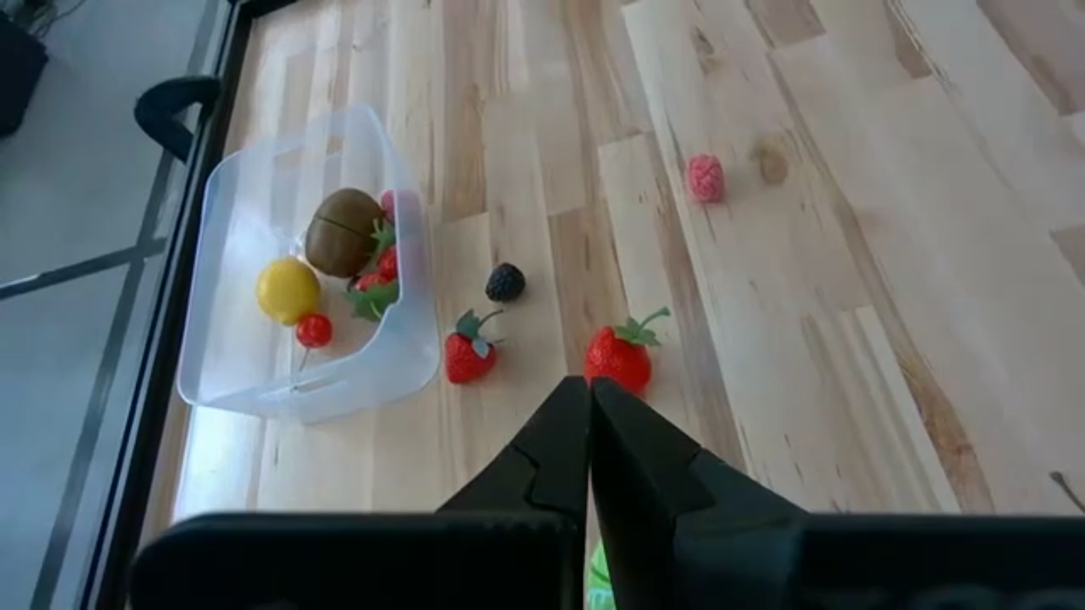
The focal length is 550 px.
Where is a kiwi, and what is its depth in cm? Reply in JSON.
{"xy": [341, 229], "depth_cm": 39.1}
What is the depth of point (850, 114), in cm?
35.2
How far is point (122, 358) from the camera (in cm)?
175.3
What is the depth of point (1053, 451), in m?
0.247
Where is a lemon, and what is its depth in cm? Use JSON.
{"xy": [287, 290], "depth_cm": 37.8}
